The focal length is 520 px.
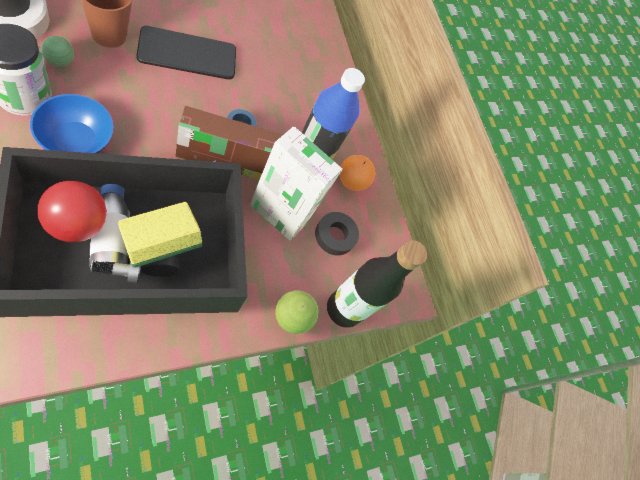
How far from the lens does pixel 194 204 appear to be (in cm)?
77.7

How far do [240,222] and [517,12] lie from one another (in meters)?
2.673

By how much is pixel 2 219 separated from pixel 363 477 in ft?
4.365

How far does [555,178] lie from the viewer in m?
2.366

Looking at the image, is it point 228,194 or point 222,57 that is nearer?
point 228,194

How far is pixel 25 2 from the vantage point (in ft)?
2.530

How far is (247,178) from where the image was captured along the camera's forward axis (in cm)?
82.5

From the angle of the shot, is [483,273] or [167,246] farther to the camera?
[483,273]

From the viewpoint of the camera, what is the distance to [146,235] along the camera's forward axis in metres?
0.645

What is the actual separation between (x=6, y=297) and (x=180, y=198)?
10.67 inches

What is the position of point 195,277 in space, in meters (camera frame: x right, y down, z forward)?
(-0.177, 0.053, 0.733)

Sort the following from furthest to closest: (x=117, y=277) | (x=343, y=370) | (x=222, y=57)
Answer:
1. (x=343, y=370)
2. (x=222, y=57)
3. (x=117, y=277)

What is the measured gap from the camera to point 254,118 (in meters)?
0.852

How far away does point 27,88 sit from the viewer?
0.703m

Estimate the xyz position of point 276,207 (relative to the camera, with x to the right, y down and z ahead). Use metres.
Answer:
(-0.064, -0.048, 0.761)

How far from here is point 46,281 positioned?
671mm

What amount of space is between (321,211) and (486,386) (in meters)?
1.288
